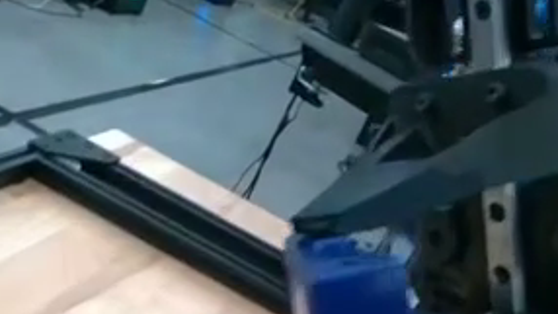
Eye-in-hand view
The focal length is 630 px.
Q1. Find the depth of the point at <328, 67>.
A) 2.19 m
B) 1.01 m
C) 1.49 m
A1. B

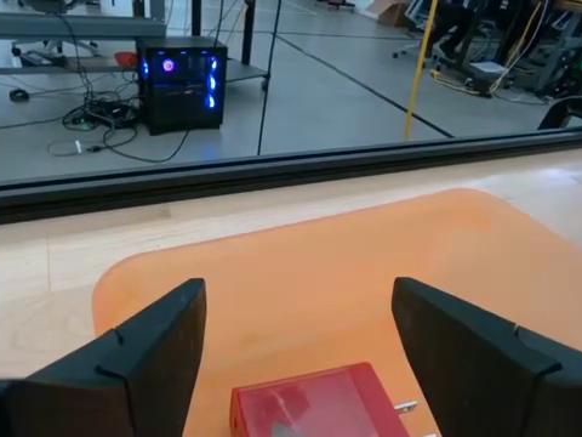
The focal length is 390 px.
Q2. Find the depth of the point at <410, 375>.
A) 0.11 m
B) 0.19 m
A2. B

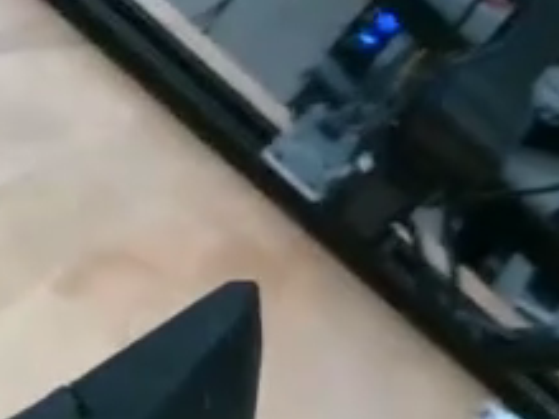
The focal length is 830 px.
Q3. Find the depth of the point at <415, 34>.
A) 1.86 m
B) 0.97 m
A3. B

